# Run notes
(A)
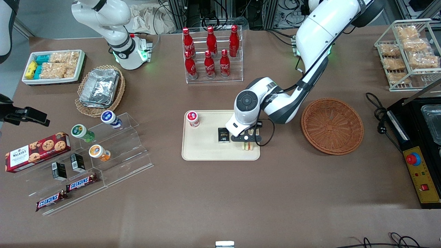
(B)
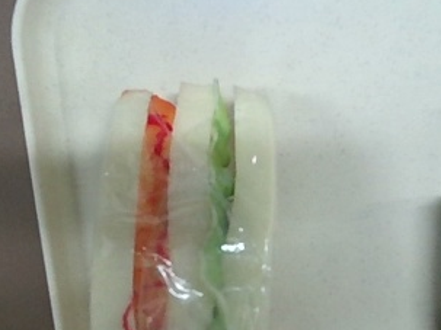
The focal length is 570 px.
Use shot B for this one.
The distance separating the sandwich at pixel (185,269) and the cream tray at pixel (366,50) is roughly 4 inches.
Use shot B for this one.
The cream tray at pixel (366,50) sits 8 inches from the camera.
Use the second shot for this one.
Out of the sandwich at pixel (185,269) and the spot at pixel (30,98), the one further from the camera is the spot at pixel (30,98).
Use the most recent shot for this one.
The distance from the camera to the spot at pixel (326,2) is 8 inches.
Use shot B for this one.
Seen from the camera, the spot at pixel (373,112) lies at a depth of 8 inches.
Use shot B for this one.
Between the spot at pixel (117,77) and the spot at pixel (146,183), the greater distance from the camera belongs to the spot at pixel (117,77).
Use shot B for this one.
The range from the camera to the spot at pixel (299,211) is 8 inches.
